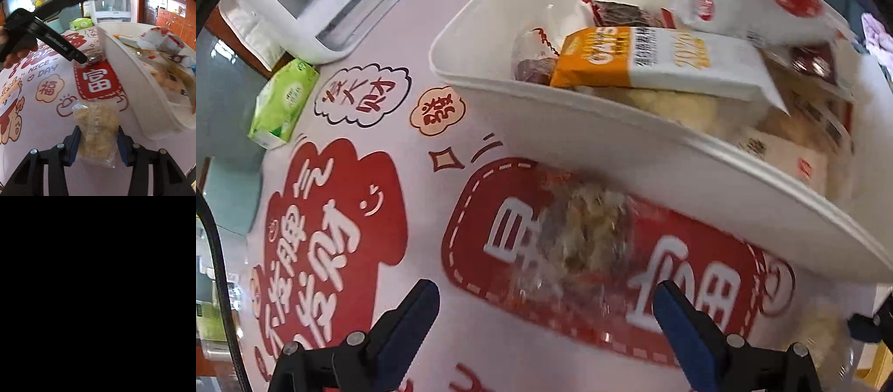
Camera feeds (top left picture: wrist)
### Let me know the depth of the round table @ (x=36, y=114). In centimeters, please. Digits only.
16.1

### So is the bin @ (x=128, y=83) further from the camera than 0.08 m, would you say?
yep

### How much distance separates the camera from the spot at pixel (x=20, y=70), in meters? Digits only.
0.289

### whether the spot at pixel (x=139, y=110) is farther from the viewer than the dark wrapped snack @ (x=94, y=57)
nope

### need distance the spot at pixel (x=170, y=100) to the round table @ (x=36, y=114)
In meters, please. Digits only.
0.249

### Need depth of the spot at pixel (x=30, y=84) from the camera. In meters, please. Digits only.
0.218

